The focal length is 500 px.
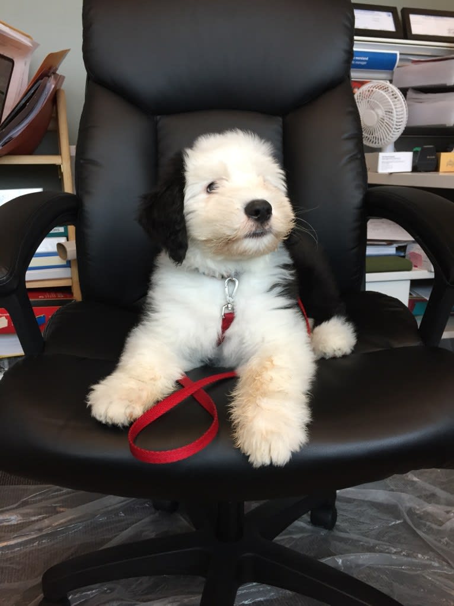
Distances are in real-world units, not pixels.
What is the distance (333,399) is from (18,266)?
623 mm

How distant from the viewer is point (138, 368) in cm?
103

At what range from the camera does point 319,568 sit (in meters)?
1.19

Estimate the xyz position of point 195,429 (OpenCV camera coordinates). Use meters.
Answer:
(-0.05, 0.20, 0.79)

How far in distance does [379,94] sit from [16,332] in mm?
1797

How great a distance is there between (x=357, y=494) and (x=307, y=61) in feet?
4.57

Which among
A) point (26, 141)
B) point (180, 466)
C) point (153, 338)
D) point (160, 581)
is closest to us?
point (180, 466)

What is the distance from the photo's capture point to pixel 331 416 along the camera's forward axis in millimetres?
812

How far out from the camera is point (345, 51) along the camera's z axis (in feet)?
4.87

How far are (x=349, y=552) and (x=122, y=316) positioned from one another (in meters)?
0.95

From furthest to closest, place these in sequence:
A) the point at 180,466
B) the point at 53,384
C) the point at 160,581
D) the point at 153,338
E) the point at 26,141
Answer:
the point at 26,141, the point at 160,581, the point at 153,338, the point at 53,384, the point at 180,466

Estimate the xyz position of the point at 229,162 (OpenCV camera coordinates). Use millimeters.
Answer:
(5, -309, 1105)

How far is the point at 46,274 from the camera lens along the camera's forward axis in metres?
2.22

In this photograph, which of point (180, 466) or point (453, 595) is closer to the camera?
point (180, 466)

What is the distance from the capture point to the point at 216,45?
4.86ft

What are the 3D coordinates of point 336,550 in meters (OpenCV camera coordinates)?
(0.32, 0.73, 1.47)

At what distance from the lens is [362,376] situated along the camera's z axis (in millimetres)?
956

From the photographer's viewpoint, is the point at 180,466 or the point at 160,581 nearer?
the point at 180,466

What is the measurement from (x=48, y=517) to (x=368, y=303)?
3.94 feet

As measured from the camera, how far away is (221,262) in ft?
3.77

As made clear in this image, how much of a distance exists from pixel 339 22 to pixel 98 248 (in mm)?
978

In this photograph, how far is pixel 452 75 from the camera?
2.15 metres

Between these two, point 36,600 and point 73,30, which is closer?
point 36,600
